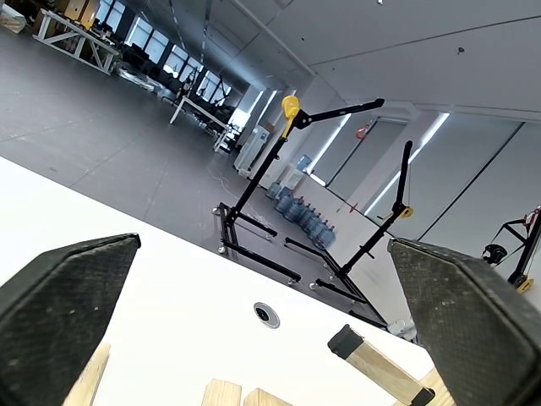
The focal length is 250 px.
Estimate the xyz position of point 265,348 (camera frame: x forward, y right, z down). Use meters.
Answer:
(0.386, -0.006, 0.191)

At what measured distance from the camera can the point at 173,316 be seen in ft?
1.089

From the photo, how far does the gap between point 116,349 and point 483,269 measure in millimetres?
299

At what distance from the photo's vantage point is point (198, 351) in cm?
31.1

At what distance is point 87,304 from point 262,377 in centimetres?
32.5

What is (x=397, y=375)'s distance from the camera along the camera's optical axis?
0.221 m

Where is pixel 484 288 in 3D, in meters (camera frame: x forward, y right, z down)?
(0.057, 0.047, 0.015)

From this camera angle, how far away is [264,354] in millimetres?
374

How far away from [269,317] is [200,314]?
14.1cm

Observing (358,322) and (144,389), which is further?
(358,322)

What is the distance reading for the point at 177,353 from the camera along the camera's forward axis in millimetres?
291

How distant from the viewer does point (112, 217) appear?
42.1 centimetres

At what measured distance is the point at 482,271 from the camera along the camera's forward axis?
61 mm

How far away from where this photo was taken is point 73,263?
0.209 feet

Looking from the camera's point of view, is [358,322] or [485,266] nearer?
[485,266]

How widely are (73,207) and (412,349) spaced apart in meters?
0.899

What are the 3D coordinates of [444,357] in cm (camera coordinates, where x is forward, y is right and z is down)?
(6.7, 4.5, 3.5)

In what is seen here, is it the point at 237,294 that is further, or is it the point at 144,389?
the point at 237,294

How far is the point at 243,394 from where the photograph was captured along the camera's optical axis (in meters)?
0.299

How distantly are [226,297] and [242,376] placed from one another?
136 millimetres

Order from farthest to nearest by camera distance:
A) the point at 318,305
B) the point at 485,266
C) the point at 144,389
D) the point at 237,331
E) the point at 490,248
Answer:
1. the point at 490,248
2. the point at 318,305
3. the point at 237,331
4. the point at 144,389
5. the point at 485,266

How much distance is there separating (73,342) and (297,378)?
0.380m

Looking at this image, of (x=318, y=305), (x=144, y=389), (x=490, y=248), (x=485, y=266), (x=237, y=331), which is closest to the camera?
(x=485, y=266)
